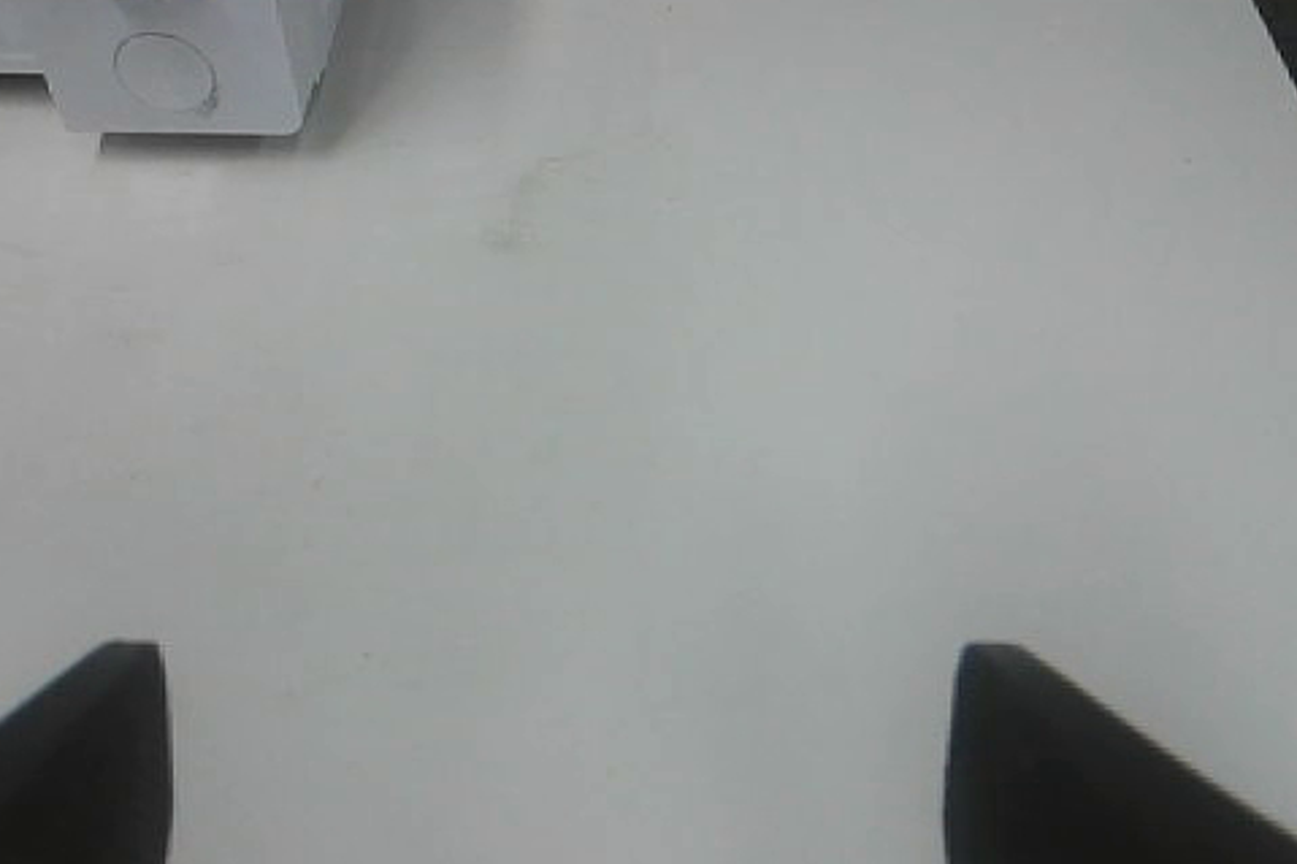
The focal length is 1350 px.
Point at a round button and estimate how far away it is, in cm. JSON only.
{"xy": [163, 71], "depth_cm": 50.2}
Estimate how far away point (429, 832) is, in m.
0.360
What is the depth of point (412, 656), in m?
0.394
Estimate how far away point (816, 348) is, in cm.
46.9
